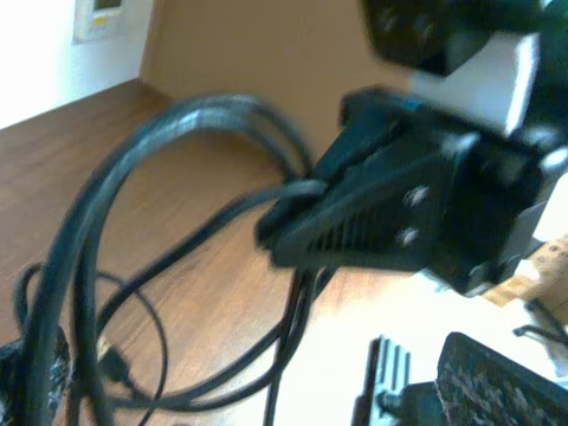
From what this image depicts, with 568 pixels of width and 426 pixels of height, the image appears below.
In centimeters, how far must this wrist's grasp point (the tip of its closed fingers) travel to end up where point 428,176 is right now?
9.8

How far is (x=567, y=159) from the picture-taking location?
5.88 inches

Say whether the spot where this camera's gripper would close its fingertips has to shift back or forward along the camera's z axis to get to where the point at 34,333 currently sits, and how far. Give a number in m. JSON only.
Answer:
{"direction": "back", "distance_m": 0.019}

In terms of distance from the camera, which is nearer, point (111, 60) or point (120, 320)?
point (120, 320)

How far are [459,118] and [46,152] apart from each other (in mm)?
695

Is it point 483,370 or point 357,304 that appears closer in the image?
point 483,370

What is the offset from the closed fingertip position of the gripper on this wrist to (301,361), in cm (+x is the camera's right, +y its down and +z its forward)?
(3.1, 18.5, 47.3)

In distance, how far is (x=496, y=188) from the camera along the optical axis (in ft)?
0.512

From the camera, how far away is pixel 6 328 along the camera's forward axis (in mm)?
425

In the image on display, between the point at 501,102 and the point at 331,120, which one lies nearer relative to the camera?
the point at 501,102

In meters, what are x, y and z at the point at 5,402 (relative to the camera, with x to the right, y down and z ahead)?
(-0.052, 0.035, 0.068)

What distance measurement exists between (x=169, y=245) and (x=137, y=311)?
0.134 metres

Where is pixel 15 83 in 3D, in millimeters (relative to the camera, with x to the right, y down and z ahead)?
(-454, -220, 619)

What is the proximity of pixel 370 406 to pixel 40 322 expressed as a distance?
1.812 ft

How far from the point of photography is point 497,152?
0.151m

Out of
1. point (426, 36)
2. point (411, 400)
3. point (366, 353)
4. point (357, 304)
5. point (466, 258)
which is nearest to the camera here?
point (426, 36)

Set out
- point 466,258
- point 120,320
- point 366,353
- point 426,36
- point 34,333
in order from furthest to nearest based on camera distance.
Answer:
1. point 366,353
2. point 120,320
3. point 466,258
4. point 426,36
5. point 34,333

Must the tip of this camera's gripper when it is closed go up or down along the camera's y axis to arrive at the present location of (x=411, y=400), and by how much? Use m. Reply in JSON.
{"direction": "down", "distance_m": 0.172}

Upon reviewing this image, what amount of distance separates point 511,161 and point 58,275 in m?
0.154

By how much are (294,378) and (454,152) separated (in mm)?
471

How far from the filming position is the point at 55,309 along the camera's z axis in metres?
0.078

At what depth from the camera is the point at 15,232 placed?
0.516 m

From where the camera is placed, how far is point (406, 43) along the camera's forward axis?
0.502 ft

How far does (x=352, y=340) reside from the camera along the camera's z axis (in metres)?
0.639

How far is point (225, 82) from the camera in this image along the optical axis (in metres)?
0.903

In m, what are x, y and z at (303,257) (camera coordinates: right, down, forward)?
(0.008, 0.018, 0.156)

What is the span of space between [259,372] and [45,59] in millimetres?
639
